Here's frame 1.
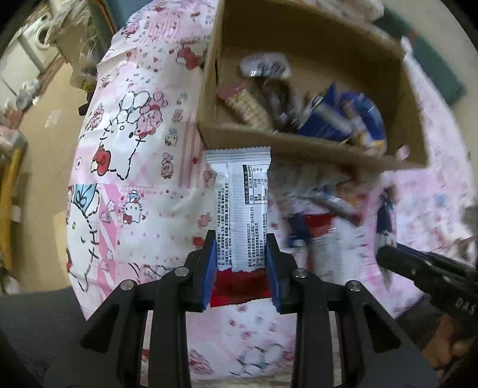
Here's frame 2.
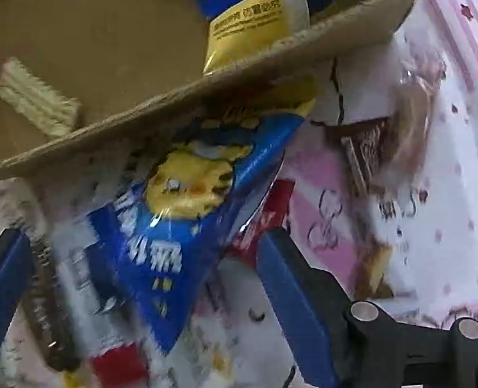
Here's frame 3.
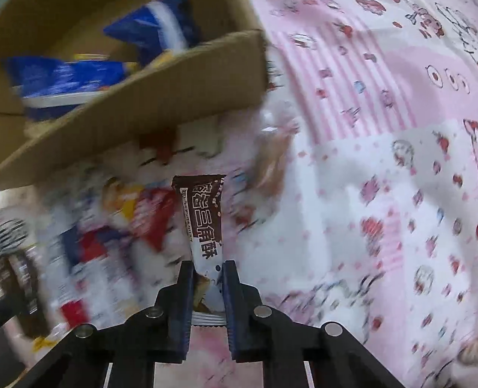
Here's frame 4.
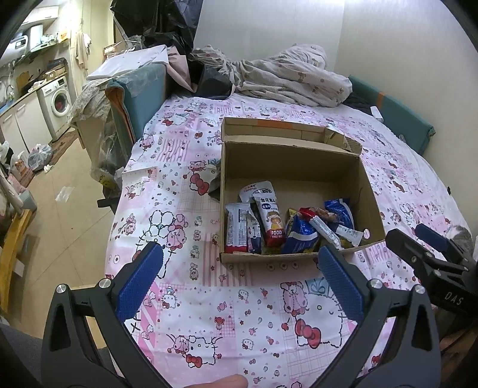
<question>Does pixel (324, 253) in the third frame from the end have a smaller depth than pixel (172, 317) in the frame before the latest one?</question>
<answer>No.</answer>
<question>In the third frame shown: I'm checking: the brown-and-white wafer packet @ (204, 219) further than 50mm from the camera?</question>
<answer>Yes.</answer>
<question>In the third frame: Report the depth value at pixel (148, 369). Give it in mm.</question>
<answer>Roughly 47mm.</answer>
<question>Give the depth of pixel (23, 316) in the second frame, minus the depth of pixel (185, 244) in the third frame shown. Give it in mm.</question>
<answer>105mm.</answer>
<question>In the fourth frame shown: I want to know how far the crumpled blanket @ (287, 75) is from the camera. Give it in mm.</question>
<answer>Roughly 879mm.</answer>
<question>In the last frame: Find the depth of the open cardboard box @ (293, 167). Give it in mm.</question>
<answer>Roughly 358mm.</answer>
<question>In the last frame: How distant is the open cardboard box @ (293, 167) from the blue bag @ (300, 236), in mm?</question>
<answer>Roughly 151mm.</answer>
